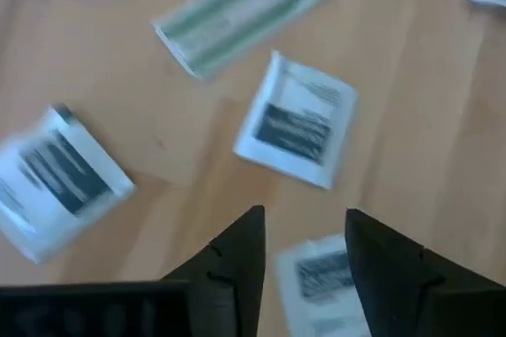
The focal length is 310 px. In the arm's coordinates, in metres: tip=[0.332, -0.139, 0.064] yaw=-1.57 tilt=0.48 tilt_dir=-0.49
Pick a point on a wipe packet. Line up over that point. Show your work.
Wipe packet: at (226, 19)
Going straight down, the gripper lands at: (276, 210)
Offset right in the image ≈ -0.027 m
Offset up in the image ≈ 0.097 m
Image right, in the arm's axes = (cos(yaw), sin(yaw)) = (cos(-1.57), sin(-1.57)) = (0.001, -1.000)
Image up, in the arm's axes = (-sin(yaw), cos(yaw)) = (1.000, 0.001)
Move = offset right * image right + offset up * image up = -0.027 * (0.001, -1.000) + 0.097 * (1.000, 0.001) = (0.097, 0.027) m
Goal = tip + move = (0.332, -0.139) + (0.097, 0.027) = (0.429, -0.112) m
Distance to move = sqrt(0.097^2 + 0.027^2) = 0.101 m
Lined up already (within 0.02 m)? 0.101 >= 0.02, so no
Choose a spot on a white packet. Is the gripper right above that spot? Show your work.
White packet: at (49, 181)
Going straight down, the gripper lands at: (276, 210)
Offset right in the image ≈ -0.106 m
Offset up in the image ≈ 0.015 m
Image right, in the arm's axes = (cos(yaw), sin(yaw)) = (cos(-1.57), sin(-1.57)) = (0.001, -1.000)
Image up, in the arm's axes = (-sin(yaw), cos(yaw)) = (1.000, 0.001)
Move = offset right * image right + offset up * image up = -0.106 * (0.001, -1.000) + 0.015 * (1.000, 0.001) = (0.015, 0.106) m
Goal = tip + move = (0.332, -0.139) + (0.015, 0.106) = (0.347, -0.033) m
Distance to move = sqrt(0.015^2 + 0.106^2) = 0.107 m
Lined up (within 0.02 m)? 0.107 >= 0.02, so no
